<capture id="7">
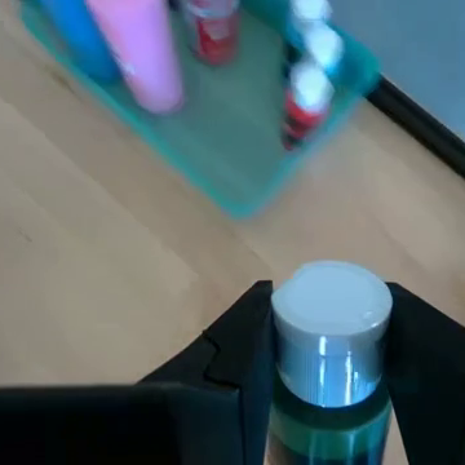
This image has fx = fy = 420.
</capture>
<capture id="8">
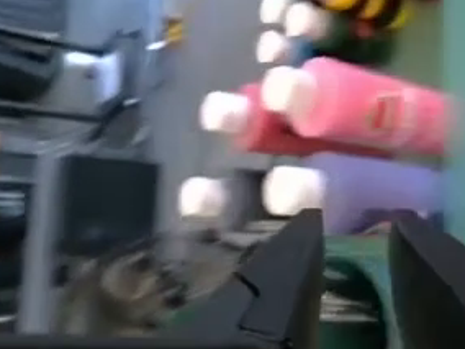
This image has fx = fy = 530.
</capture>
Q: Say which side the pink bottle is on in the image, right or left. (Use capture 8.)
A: right
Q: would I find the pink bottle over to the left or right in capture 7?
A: left
